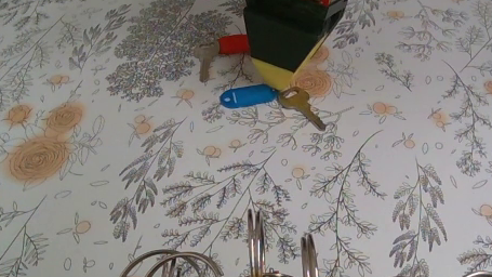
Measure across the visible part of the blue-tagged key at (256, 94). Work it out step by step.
True size ≈ 4.7 cm
Edges: (220, 100), (276, 92)
Size in the image = √((276 - 220)² + (100 - 92)²) = 57 px
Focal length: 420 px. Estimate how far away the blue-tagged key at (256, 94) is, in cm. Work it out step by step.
Depth = focal length · true size / size in the image = 420 · 4.7 / 57 = 34.6 cm
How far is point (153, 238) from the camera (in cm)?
27.2
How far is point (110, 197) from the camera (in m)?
0.291
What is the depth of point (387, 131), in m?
0.333
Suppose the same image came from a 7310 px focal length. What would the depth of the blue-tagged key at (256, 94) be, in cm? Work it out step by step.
Depth = focal length · true size / size in the image = 7310 · 4.7 / 57 = 602.8 cm
